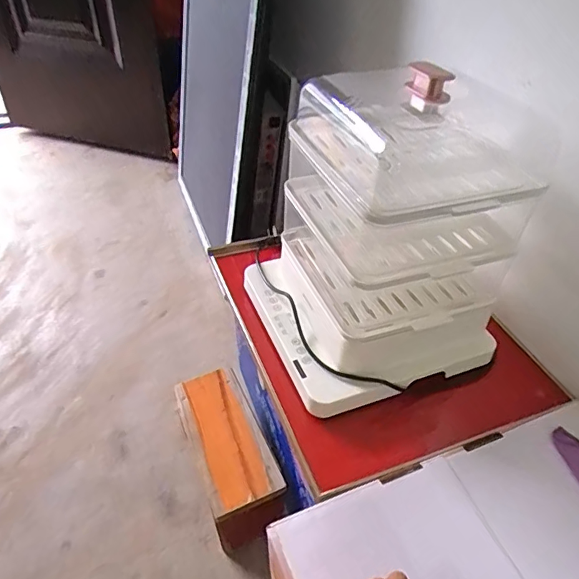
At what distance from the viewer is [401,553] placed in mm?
559

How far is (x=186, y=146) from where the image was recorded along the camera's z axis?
1.801 metres

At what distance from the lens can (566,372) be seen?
718mm

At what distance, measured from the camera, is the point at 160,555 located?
35.92 inches

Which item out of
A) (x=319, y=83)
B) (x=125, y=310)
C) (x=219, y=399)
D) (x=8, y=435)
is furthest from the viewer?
(x=125, y=310)

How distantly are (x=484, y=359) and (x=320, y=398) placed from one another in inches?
11.22

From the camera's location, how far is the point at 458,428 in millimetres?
801

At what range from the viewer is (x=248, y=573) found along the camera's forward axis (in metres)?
0.887

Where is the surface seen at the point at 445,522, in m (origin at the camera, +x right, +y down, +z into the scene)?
(0.178, 0.266, 0.564)

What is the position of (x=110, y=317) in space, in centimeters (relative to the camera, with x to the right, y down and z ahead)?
(-49.2, 7.6, 135.2)

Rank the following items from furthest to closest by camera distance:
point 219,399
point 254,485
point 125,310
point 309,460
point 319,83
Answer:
1. point 125,310
2. point 219,399
3. point 254,485
4. point 309,460
5. point 319,83

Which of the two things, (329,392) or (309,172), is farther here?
(309,172)

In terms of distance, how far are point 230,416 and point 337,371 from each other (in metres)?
0.303

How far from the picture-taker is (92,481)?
1017 millimetres

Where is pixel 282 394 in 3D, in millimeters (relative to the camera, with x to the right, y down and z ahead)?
(-10, 159, 745)

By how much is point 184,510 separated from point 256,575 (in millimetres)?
182

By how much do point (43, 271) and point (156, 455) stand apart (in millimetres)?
775

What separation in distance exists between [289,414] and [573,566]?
1.262 ft

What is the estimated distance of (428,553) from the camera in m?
0.553

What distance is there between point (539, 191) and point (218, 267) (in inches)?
22.98

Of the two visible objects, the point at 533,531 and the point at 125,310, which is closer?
the point at 533,531

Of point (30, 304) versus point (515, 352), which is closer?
point (515, 352)

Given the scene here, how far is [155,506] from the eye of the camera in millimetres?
976
